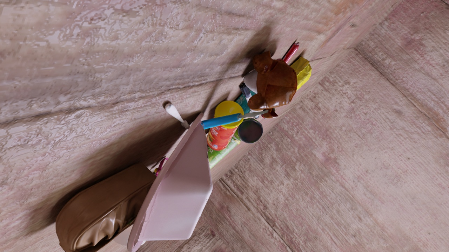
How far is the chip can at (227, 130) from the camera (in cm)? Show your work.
Edges: (236, 102), (209, 146)
Physical span across the view ≈ 14.0 cm
Span in pixels = √((236 - 209)² + (146 - 102)²) = 52 px
Focal length ≈ 320 px
Depth = focal length · physical span / span in pixels = 320 · 14.0 / 52 = 86.2 cm
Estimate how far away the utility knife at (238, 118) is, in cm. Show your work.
Edges: (201, 125), (266, 110)
Physical span across the view ≈ 14.4 cm
Span in pixels = √((266 - 201)² + (125 - 110)²) = 67 px
Depth = focal length · physical span / span in pixels = 320 · 14.4 / 67 = 68.8 cm
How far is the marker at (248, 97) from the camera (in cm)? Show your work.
Edges: (241, 83), (257, 118)
Physical span across the view ≈ 10.0 cm
Span in pixels = √((257 - 241)² + (118 - 83)²) = 38 px
Depth = focal length · physical span / span in pixels = 320 · 10.0 / 38 = 84.2 cm
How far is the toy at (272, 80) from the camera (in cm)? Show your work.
Edges: (269, 51), (269, 118)
Physical span across the view ≈ 14.9 cm
Span in pixels = 118 - 51 = 67 px
Depth = focal length · physical span / span in pixels = 320 · 14.9 / 67 = 71.2 cm
